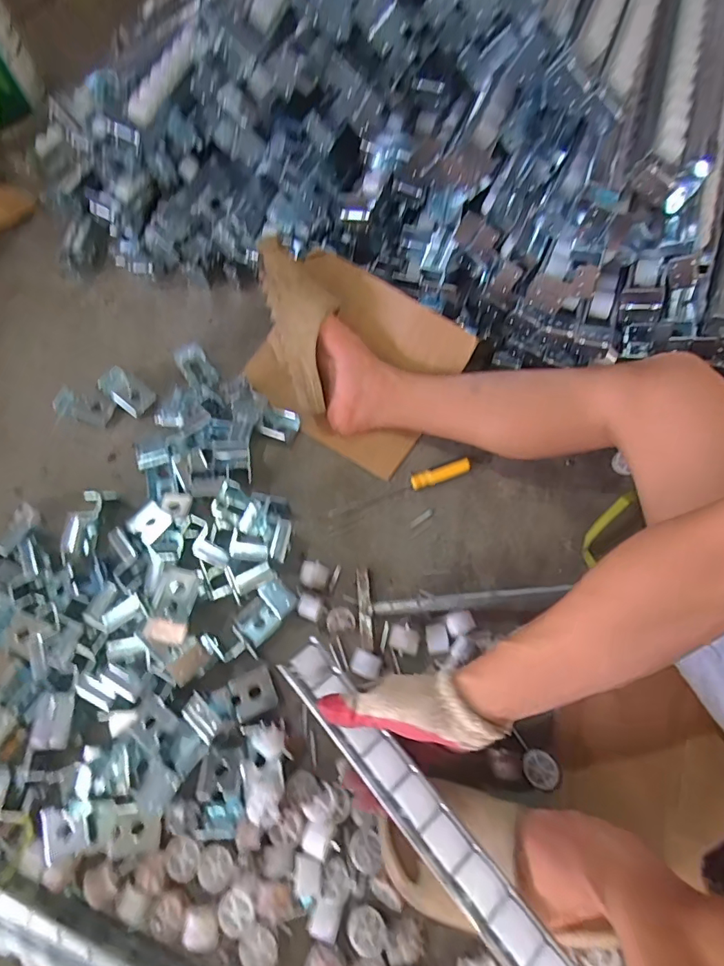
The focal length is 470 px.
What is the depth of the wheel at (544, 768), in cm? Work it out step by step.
Edges: (541, 749), (541, 791)
Actual span ~ 4.6 cm
Apparent span = 791 - 749 = 42 px
Distance = focal length * actual span / apparent span = 470 * 4.6 / 42 = 51.5 cm
